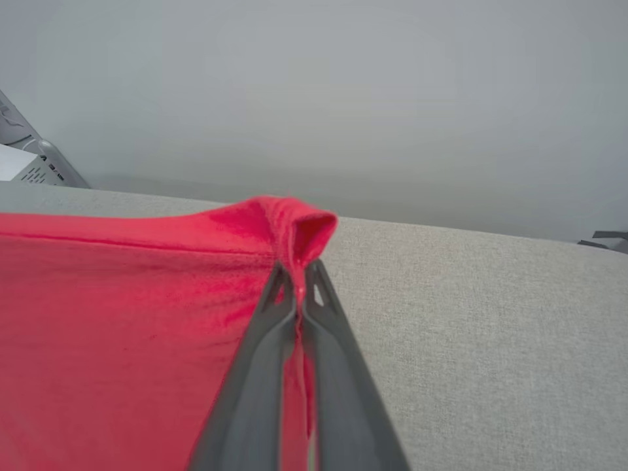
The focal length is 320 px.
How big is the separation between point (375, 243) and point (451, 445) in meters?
0.192

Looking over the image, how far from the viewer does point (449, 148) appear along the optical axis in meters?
0.471

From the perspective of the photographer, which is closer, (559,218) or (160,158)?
(559,218)

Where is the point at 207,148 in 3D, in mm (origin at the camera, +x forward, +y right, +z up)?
(577, -196, 160)

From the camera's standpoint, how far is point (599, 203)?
0.498 metres

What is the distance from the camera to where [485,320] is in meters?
0.303

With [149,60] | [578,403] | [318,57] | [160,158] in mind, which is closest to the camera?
[578,403]

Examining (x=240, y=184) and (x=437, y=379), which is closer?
(x=437, y=379)

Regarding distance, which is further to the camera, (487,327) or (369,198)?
(369,198)

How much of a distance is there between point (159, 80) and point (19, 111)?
1.304ft

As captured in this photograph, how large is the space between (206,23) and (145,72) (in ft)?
0.481

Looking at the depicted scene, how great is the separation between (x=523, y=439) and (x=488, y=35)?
1.242 ft

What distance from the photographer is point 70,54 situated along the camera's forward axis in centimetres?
46.2

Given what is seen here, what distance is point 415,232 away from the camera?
1.235 ft

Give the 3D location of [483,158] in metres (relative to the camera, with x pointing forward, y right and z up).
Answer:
(0.474, 0.240, 0.110)

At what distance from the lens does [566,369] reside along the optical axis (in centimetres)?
27.8

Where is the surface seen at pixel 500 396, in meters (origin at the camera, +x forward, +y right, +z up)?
(0.264, 0.148, -0.128)

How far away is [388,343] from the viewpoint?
11.28 inches

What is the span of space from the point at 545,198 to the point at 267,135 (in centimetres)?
44.1

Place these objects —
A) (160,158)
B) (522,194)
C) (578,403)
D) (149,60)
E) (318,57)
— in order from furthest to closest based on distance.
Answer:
1. (160,158)
2. (522,194)
3. (149,60)
4. (318,57)
5. (578,403)

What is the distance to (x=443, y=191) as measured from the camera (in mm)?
541

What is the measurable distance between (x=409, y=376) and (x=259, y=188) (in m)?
0.462

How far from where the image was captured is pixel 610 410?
0.260 m
